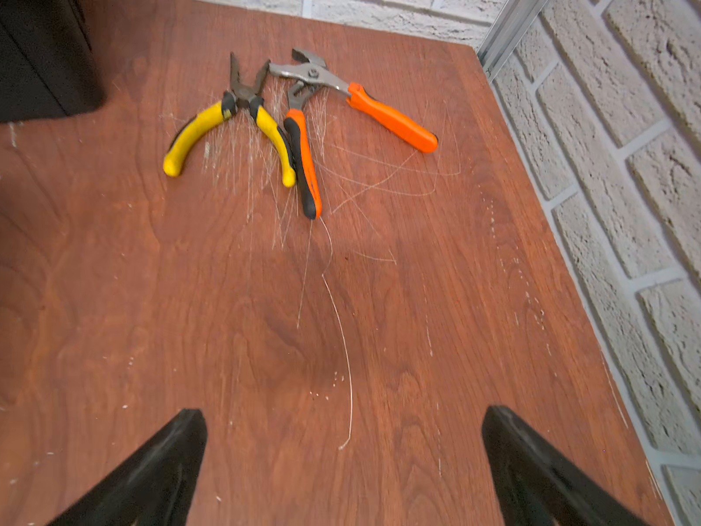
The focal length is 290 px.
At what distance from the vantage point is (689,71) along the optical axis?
0.244 meters

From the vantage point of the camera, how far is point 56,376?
177 millimetres

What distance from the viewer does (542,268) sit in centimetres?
32.0

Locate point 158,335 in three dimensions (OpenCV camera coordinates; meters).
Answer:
(-0.129, 0.045, 0.199)

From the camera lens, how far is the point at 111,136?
243mm

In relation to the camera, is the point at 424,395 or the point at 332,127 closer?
the point at 424,395

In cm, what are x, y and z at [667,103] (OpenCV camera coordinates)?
(28.0, -13.1, 25.9)

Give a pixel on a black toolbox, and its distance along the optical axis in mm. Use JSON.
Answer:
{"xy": [8, 59], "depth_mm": 191}

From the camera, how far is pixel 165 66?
0.284 metres

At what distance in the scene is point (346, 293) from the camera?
244mm

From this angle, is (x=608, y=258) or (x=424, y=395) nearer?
(x=424, y=395)

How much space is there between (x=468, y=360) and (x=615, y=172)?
0.778 ft

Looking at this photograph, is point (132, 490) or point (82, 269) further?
point (82, 269)

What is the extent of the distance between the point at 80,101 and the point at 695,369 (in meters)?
0.545

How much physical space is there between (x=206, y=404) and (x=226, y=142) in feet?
0.666

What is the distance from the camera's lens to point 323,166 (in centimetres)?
28.4

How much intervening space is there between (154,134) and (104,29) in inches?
5.25

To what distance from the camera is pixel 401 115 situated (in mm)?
314
